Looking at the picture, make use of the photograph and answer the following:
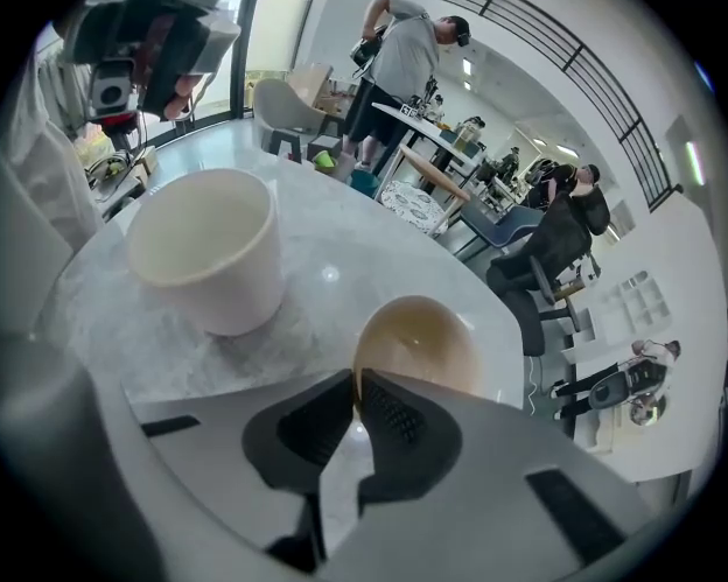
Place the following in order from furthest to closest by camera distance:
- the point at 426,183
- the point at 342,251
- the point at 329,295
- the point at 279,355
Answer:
the point at 426,183 → the point at 342,251 → the point at 329,295 → the point at 279,355

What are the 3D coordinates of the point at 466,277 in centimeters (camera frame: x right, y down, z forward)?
(16.4, -2.2, 26.2)

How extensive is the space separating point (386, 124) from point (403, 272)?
1491mm

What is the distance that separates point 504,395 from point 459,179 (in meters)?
3.450

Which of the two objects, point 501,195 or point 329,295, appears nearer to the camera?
point 329,295

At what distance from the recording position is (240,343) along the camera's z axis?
0.406 ft

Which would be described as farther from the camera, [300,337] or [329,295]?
[329,295]

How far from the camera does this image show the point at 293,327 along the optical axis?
0.145 metres

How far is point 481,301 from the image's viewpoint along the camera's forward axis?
251 mm

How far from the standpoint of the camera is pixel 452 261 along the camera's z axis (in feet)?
0.869

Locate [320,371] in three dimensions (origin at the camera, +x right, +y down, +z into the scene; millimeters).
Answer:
(-36, 67, 138)

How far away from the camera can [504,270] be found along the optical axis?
86.8 cm

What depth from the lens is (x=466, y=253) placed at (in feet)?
5.973

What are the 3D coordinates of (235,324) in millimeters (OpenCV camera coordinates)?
(-91, 25, 107)

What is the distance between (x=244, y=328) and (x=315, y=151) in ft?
2.962

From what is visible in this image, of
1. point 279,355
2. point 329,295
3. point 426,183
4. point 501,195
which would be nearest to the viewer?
point 279,355

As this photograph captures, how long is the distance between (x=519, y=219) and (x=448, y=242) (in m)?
0.853

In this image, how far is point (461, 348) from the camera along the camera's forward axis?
139 mm

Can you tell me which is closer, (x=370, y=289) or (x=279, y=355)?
(x=279, y=355)

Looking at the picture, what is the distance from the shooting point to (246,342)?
0.414 ft

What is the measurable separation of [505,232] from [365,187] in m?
1.102

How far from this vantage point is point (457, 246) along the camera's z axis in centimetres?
182.6
